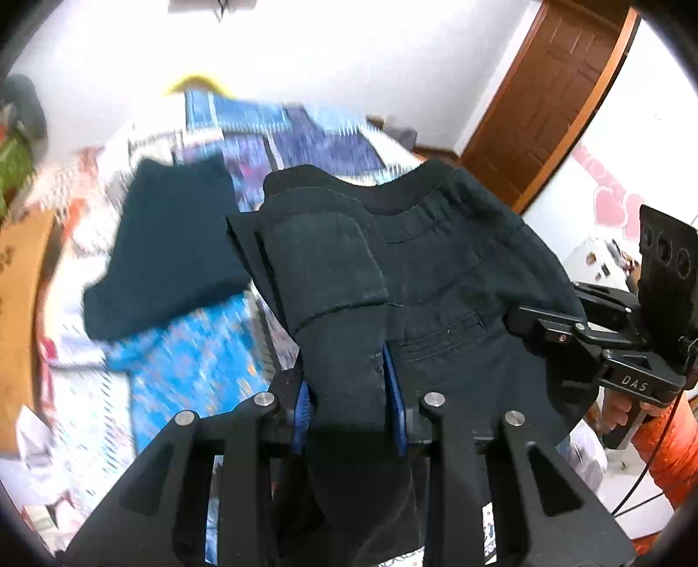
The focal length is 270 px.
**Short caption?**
Grippers handling dark clothing over a bed

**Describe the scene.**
Two black grippers hold up a dark garment above a surface covered in patterned, patchwork-style fabric. Another dark piece of clothing lies folded on the left. Behind are white walls, a brown door and pink heart decorations.

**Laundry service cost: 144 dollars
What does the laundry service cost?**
144 dollars

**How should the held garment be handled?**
Grip it firmly and keep the fabric smooth

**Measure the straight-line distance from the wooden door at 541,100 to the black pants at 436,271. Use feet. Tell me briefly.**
~7.1 feet

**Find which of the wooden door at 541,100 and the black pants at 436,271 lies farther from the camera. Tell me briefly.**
The wooden door.

